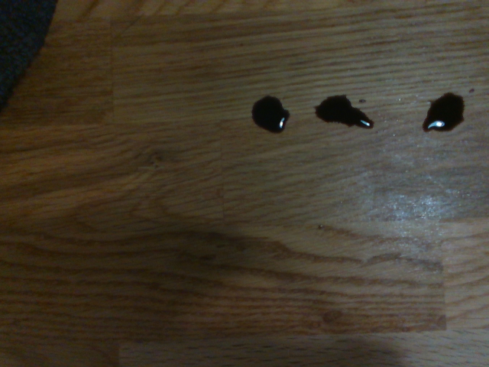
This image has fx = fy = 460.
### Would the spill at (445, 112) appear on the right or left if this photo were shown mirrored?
Left.

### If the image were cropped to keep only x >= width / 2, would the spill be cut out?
No.

